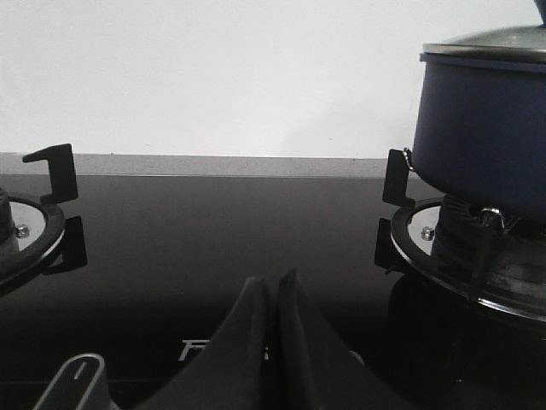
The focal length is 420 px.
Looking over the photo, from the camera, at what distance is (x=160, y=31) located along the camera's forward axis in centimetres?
50.0

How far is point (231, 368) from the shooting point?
0.065 metres

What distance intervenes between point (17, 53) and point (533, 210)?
0.549m

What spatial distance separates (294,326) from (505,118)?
0.678ft

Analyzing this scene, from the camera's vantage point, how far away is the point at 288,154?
565mm

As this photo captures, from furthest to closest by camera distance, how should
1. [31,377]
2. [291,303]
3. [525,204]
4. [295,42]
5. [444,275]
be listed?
1. [295,42]
2. [444,275]
3. [525,204]
4. [31,377]
5. [291,303]

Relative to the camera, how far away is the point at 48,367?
0.217 m

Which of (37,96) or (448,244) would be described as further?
(37,96)

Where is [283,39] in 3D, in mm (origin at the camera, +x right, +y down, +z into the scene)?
(12, -179, 511)

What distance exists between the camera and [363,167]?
1.750 ft

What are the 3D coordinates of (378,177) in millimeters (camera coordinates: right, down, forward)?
(125, -13, 500)

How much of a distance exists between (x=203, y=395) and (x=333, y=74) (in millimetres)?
508

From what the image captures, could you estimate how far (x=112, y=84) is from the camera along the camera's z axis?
0.521 meters

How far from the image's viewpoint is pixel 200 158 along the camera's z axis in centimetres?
54.9

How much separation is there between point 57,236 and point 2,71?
297 millimetres

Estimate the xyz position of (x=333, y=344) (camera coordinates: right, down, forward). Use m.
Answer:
(0.010, 0.027, 0.072)

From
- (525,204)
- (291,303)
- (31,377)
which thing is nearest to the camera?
(291,303)

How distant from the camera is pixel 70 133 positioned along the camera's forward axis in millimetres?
542

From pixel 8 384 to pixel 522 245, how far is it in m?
0.294

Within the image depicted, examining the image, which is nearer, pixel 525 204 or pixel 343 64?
pixel 525 204

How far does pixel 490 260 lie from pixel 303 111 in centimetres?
32.6

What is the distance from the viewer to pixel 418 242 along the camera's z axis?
12.98 inches

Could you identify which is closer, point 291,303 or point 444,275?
point 291,303
